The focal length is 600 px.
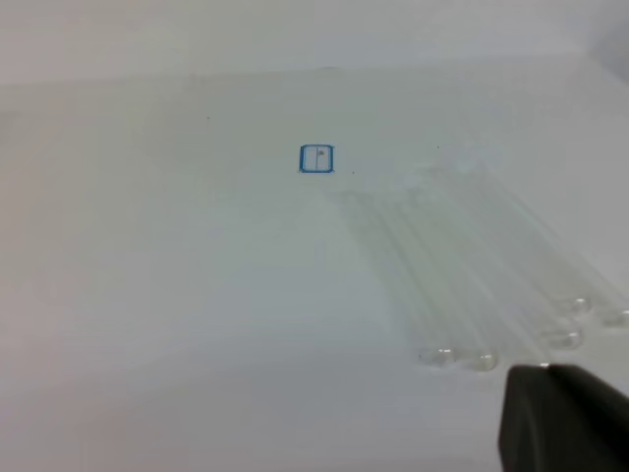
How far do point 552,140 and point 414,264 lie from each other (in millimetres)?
194

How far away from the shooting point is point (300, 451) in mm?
263

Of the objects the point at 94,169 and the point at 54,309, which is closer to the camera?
the point at 54,309

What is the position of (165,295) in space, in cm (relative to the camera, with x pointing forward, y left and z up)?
(33.4, 7.7, -2.3)

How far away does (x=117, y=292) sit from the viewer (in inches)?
13.19

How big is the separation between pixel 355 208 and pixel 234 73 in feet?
0.737

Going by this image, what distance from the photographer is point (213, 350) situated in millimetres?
305

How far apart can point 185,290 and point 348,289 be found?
92 mm

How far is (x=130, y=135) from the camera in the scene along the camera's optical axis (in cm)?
46.2

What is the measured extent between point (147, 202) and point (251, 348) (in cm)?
14.5

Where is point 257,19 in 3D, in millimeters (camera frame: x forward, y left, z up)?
(524, 41, 204)

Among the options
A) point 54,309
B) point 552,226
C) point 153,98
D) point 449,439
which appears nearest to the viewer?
point 449,439

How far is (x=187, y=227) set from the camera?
380 millimetres

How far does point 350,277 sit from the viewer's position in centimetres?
34.8

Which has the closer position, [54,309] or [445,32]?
[54,309]

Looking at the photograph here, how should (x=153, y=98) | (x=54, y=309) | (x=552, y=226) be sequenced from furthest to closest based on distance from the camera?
(x=153, y=98)
(x=552, y=226)
(x=54, y=309)

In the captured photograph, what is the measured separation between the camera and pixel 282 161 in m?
0.442

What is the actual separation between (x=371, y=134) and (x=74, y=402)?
30.0 cm

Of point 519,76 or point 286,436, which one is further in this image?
point 519,76

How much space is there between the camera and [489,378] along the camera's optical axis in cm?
29.4

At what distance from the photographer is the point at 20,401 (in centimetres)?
28.0

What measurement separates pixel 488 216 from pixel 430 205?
0.125ft

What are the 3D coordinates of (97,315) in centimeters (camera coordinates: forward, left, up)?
(32.2, 11.0, -3.3)
